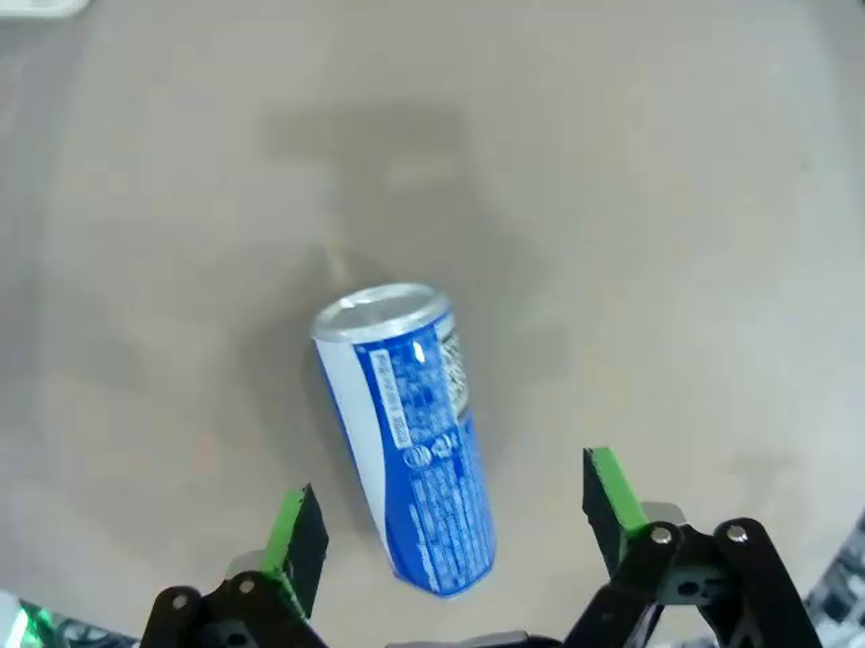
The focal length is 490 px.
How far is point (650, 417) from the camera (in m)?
0.263
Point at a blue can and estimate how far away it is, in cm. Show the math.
Position in the image: (407, 452)
Edge pixels: (354, 460), (474, 421)
Size in the image = √((474 - 354)² + (460 - 421)²) = 126 px
Physical size ≈ 4.9 cm
Depth = focal length · physical size / size in the image = 490 · 4.9 / 126 = 19.1 cm
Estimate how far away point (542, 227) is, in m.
0.212
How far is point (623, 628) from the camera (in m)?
0.071
